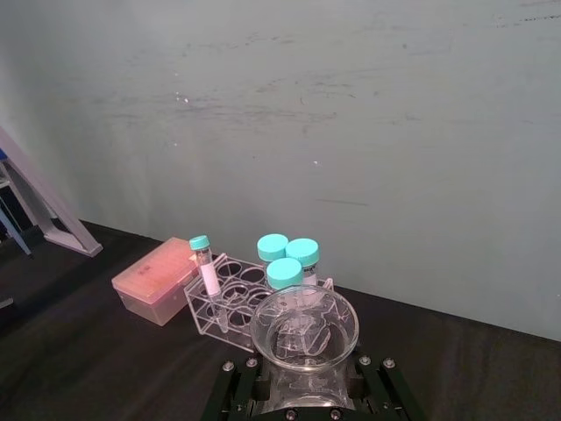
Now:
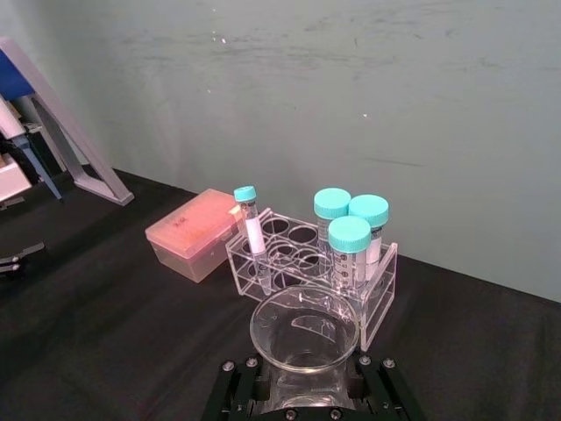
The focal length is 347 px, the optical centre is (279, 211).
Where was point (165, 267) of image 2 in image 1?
[131, 313]
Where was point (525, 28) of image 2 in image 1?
[434, 90]
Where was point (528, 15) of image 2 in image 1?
[434, 80]
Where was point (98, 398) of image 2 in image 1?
out of view
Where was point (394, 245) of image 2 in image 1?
[330, 279]
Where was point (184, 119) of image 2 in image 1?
[153, 170]
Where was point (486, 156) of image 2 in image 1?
[421, 194]
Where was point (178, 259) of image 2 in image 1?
[142, 304]
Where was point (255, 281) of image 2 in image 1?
[213, 321]
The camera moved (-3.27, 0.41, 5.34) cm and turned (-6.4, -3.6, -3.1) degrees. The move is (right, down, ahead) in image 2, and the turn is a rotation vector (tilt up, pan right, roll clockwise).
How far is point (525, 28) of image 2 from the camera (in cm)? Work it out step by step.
Match in image 1: (434, 90)
Lens distortion: small
With the camera's turn undone = (434, 90) rotated by (6.4, 3.6, 3.1) degrees = (477, 50)
Parallax in x = 477 - 525 = -48 px
Pixels from centre = 477 - 279 = 198 px
Depth = (focal length * move right - pixels from centre * move ahead) / parallax = (347 * (-3.27) - 198 * 5.34) / (-48) = (-1134.69 - 1057.32) / (-48) = -2192.01 / (-48) = 45.7 cm
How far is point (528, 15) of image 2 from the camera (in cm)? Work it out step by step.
Match in image 1: (434, 80)
Lens distortion: small
With the camera's turn undone = (434, 80) rotated by (6.4, 3.6, 3.1) degrees = (478, 38)
Parallax in x = 478 - 528 = -50 px
Pixels from centre = 478 - 279 = 199 px
Depth = (focal length * move right - pixels from centre * move ahead) / parallax = (347 * (-3.27) - 199 * 5.34) / (-50) = (-1134.69 - 1062.66) / (-50) = -2197.35 / (-50) = 43.9 cm
